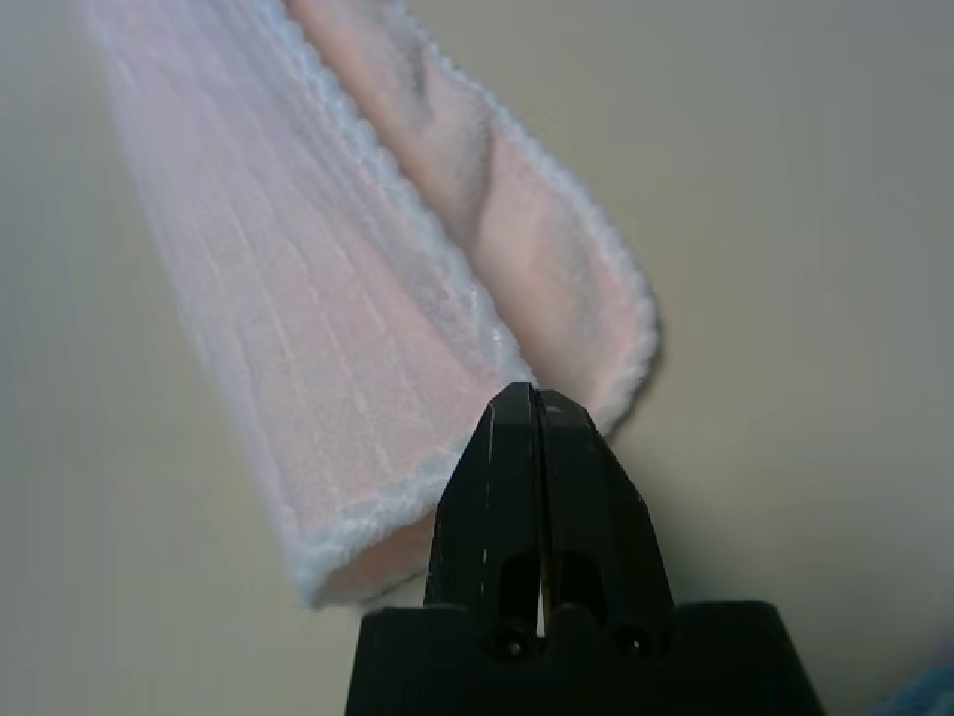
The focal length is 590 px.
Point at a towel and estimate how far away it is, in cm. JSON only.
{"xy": [382, 257], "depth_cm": 17.3}
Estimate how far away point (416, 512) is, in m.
0.138
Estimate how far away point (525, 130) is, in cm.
19.2
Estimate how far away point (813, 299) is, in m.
0.178
